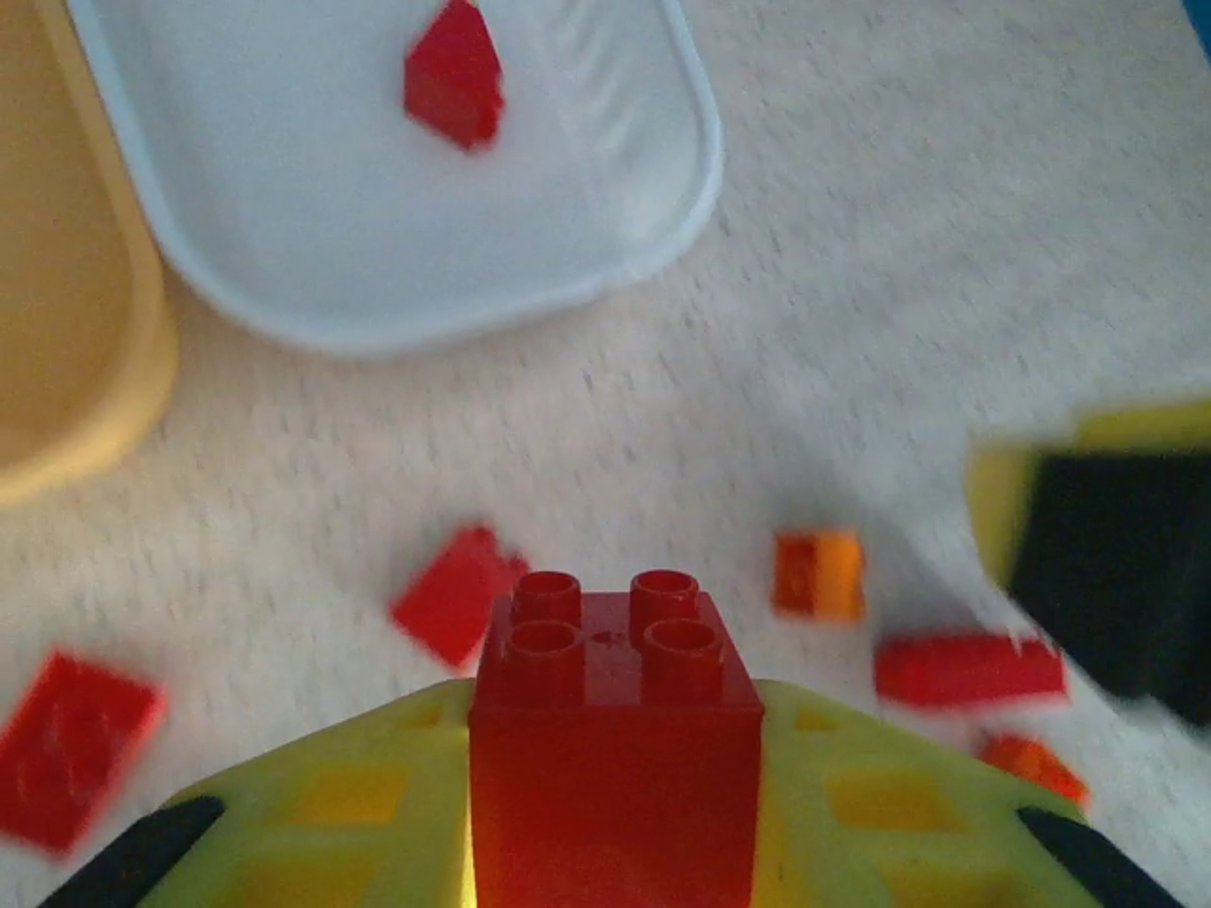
With image x growing to the right, if the target is the red lego at pixel column 615, row 708 and the gripper is at the orange brick at pixel column 818, row 566, is the error (target x minus gripper x) positive or negative?
(A) negative (B) positive
A
Moving leftward in the image from the red lego at pixel column 615, row 708, is the gripper heading toward or away from the orange brick at pixel column 818, row 566?
(A) toward (B) away from
B
Suppose the red lego at pixel column 615, row 708 and the orange brick at pixel column 818, row 566 were shifted, keeping their distances from the camera, so it looked straight through both. Which would be in front, the red lego at pixel column 615, row 708 or the orange brick at pixel column 818, row 566?
(A) the red lego (B) the orange brick
A
